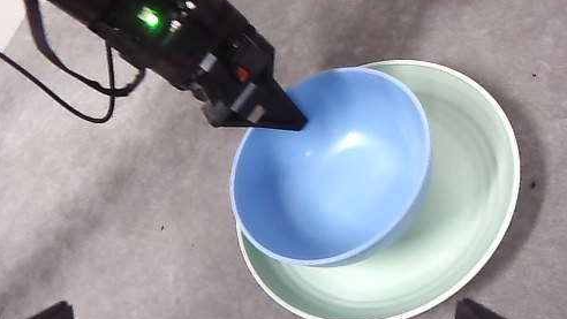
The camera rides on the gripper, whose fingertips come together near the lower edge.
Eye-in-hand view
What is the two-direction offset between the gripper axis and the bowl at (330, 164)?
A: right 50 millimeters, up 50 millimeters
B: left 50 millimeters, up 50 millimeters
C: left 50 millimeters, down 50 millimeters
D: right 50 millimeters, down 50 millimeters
D
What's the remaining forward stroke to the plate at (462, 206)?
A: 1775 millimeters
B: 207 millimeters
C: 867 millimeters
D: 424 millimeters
B
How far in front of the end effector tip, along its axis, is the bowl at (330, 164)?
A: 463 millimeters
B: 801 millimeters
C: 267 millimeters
C
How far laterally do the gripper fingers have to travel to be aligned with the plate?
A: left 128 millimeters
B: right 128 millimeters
B
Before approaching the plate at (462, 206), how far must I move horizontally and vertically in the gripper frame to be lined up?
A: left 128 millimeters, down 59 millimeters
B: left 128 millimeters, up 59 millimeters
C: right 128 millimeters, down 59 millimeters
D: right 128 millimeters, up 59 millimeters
C
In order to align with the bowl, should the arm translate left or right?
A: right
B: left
A
